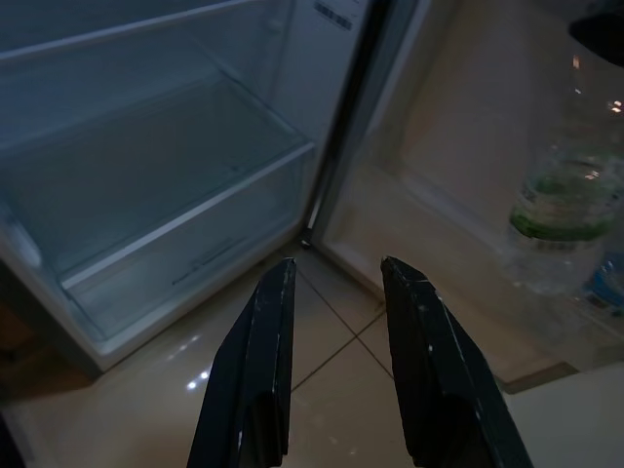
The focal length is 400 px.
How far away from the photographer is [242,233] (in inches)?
30.79

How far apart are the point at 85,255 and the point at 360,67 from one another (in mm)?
452

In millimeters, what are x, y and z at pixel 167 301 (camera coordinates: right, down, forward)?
(-277, 130, 738)

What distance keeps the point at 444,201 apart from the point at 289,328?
55.1 centimetres

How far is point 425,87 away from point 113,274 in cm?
49.4

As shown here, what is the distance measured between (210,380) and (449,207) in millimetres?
569

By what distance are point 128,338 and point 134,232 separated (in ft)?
0.74

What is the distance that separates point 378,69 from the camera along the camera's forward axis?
0.51m

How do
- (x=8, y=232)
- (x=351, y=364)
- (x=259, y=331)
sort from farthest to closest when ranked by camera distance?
1. (x=351, y=364)
2. (x=8, y=232)
3. (x=259, y=331)

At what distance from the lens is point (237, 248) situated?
31.59 inches

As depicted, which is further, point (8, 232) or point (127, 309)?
point (127, 309)

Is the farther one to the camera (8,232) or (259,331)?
(8,232)

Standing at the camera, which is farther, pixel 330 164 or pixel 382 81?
pixel 330 164

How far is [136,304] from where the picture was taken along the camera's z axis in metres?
0.68

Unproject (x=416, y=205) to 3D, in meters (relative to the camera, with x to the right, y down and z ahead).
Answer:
(0.157, -0.042, 0.623)

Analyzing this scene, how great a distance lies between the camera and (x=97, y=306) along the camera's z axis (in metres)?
0.58

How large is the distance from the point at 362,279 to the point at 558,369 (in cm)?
39.1

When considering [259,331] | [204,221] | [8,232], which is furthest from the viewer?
[204,221]

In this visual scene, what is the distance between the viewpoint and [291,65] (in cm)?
62.9

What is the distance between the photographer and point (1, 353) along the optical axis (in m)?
0.70

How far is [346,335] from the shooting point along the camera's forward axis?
86.3 centimetres

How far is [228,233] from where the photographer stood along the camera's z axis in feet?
2.43

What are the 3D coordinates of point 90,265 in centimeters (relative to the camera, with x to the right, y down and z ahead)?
(-29.7, 4.4, 52.1)
